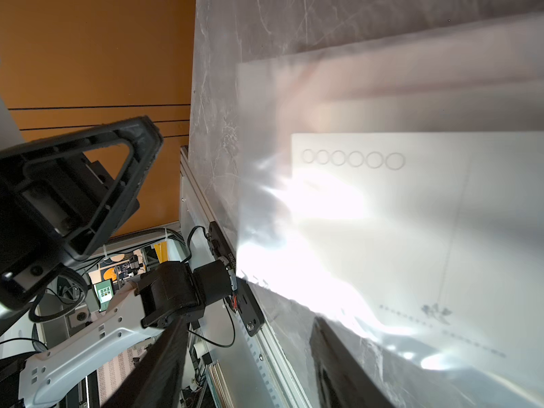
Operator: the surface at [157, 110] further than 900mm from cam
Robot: no
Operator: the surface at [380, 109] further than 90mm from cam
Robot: yes
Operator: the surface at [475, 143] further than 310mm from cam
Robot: no
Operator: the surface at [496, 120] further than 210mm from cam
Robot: no
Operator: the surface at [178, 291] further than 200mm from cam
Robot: yes
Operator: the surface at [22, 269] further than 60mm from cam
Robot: yes
